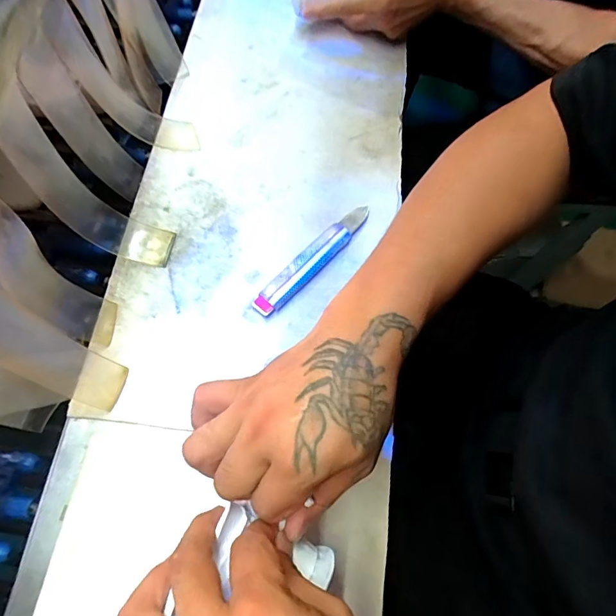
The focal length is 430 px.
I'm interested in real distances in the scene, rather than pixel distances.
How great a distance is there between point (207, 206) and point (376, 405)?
12.63 inches

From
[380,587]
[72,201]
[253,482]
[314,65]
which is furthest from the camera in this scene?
[314,65]

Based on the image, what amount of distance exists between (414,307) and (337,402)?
0.075 metres

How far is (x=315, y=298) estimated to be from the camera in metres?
0.436

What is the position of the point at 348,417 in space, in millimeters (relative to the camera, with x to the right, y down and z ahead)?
(22, 60, 238)

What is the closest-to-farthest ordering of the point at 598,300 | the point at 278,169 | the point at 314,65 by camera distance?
1. the point at 278,169
2. the point at 314,65
3. the point at 598,300

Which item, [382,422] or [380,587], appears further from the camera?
[380,587]

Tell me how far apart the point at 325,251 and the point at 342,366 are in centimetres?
21.6

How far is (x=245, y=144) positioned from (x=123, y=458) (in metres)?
0.362

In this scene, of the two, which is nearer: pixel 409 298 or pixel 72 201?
pixel 409 298

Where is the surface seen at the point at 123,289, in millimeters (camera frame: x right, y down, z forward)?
(-187, -19, 440)

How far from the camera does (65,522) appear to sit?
36.0 centimetres

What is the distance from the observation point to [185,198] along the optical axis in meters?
0.479

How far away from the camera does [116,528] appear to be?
36.4 centimetres

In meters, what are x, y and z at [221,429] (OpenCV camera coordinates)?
(-0.051, 0.071, 0.252)

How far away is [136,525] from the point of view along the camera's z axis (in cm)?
36.9

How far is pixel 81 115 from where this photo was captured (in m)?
0.416

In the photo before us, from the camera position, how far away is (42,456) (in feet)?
1.395

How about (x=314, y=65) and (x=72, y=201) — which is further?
(x=314, y=65)

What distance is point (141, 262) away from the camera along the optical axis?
449 mm

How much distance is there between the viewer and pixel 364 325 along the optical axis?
25.9 centimetres

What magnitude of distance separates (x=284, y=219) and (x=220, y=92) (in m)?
0.195

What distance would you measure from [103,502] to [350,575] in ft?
0.706
